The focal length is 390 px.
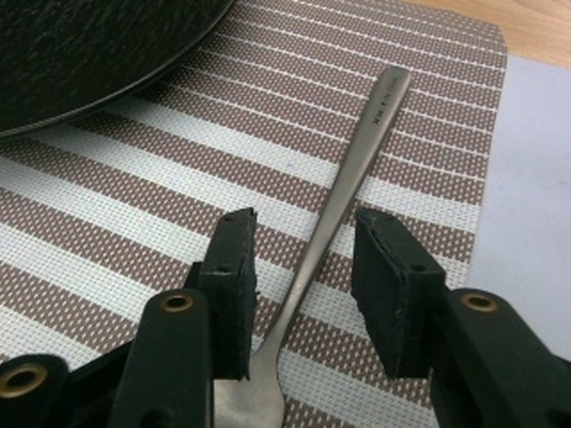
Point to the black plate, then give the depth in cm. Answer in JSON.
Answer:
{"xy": [29, 54], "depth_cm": 15.5}

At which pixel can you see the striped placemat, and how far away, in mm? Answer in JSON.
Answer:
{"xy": [74, 222], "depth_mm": 127}

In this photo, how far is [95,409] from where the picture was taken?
60mm

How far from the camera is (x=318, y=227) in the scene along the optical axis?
0.413 ft

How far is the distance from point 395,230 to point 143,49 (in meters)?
0.121

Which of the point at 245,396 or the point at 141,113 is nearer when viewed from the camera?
the point at 245,396

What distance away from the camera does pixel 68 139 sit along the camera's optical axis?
144 mm

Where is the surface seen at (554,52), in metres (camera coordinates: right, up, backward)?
(0.141, 0.085, -0.207)

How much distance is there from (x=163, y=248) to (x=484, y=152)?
4.79 inches

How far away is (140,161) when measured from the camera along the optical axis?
140 millimetres

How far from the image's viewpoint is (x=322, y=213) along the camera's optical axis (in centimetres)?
12.9

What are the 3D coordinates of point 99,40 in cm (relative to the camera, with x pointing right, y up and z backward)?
(-7.8, 7.3, -15.8)

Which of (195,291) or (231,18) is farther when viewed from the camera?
(231,18)

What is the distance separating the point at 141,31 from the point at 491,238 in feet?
0.509

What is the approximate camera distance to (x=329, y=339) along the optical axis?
11.2cm

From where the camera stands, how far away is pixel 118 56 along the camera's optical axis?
14.9cm

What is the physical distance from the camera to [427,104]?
0.524ft

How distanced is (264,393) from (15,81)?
14.5 cm

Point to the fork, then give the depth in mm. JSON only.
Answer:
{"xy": [341, 191], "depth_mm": 133}

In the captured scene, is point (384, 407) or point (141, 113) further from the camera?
point (141, 113)
